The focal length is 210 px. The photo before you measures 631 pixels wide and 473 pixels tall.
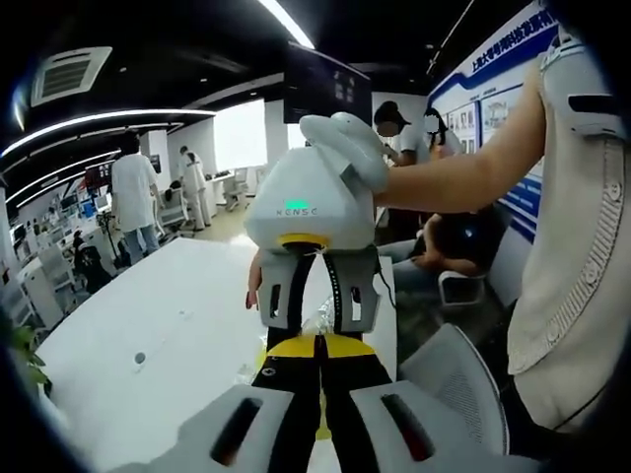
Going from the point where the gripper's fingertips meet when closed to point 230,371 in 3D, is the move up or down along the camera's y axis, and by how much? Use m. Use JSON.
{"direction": "down", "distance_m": 0.245}

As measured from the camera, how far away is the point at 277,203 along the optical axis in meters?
0.10

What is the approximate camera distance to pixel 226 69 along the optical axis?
2540 millimetres

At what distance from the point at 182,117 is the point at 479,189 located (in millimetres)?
6725

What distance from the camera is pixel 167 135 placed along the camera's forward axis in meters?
4.82

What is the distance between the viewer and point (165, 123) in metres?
4.22

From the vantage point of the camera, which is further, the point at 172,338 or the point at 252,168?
the point at 252,168

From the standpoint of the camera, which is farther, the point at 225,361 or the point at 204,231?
the point at 204,231

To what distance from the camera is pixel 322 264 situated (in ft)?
2.54

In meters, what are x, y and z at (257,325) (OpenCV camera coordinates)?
(-0.163, 0.234, 0.497)

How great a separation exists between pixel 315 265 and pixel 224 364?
0.48m

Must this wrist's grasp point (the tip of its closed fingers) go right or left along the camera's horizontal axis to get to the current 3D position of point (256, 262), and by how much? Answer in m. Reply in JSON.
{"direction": "left", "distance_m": 0.047}

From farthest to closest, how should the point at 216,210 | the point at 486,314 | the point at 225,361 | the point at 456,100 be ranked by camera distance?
the point at 216,210
the point at 456,100
the point at 486,314
the point at 225,361

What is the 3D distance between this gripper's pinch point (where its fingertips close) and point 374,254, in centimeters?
6.3

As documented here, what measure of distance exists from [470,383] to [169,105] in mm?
5640

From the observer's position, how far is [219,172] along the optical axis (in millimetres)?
4603

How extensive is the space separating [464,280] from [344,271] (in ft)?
3.47

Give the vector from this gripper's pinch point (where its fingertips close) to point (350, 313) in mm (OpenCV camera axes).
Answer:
(26, 8, 25)

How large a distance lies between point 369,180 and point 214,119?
620.4 centimetres

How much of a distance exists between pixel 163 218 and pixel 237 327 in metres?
2.93

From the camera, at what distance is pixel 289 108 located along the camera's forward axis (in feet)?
2.09

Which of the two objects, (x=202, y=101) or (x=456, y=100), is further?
(x=202, y=101)

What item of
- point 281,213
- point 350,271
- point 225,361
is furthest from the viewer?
point 225,361

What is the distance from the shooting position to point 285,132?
4457mm

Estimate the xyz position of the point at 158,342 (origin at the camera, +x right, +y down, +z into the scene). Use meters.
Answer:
(-0.446, 0.292, 0.390)

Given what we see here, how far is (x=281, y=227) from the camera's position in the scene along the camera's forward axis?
0.10 meters

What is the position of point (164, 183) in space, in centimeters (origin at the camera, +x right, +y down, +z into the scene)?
(-487.5, -165.8, 505.3)
